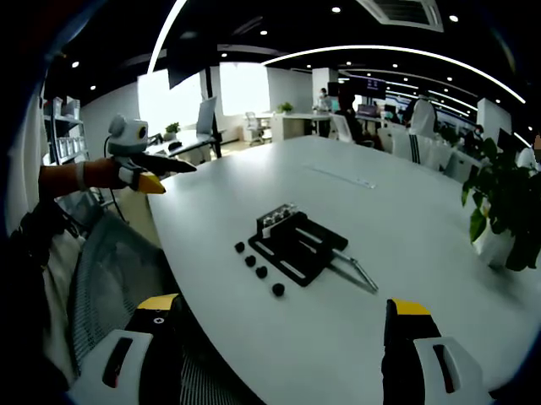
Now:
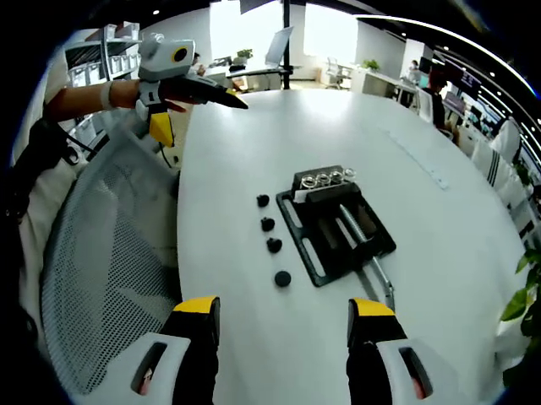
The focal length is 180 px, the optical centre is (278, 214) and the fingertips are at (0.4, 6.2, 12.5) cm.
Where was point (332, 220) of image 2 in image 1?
[295, 242]
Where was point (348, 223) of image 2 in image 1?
[307, 238]
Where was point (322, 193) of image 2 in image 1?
[280, 225]
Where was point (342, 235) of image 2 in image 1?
[306, 248]
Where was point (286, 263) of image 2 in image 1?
[275, 280]
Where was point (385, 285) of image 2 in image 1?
[350, 263]
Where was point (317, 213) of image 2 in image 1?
[282, 240]
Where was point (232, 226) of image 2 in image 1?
[224, 271]
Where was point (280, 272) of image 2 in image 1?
[274, 286]
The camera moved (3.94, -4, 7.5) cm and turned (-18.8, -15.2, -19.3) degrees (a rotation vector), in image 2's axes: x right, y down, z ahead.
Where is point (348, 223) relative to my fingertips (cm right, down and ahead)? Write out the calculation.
Same point in image 1: (307, 238)
Lens distortion: small
Without the rotation = (307, 238) rotated by (18.8, 15.2, 19.3) degrees = (359, 196)
Disparity in y = 196 - 223 = -27 px
Pixels from centre = 196 - 214 = -18 px
Depth = (focal length * move down - pixels from centre * move ahead) / disparity = (180 * (-4) - (-18) * 7.5) / (-27) = (-720 - (-135)) / (-27) = -585 / (-27) = 21.7 cm
Right of the camera ~ 9.0 cm
Down from the camera ~ 1.1 cm
From the fingertips = (right, down, depth) - fingertips = (9.0, 1.1, 21.7) - (0.4, 6.2, 12.5) = (8.6, -5.1, 9.2) cm
If I closed now, would that point be between the fingertips? no
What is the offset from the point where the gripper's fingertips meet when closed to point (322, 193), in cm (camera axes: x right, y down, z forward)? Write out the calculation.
Same point in image 1: (280, 225)
Lens distortion: too large to triangulate
Estimated depth ~ 22.5 cm
Right of the camera ~ 5.7 cm
Down from the camera ~ -2.7 cm
From the fingertips = (right, down, depth) - fingertips = (5.7, -2.7, 22.5) - (0.4, 6.2, 12.5) = (5.3, -8.9, 10.0) cm
If I closed now, would that point be between the fingertips? no
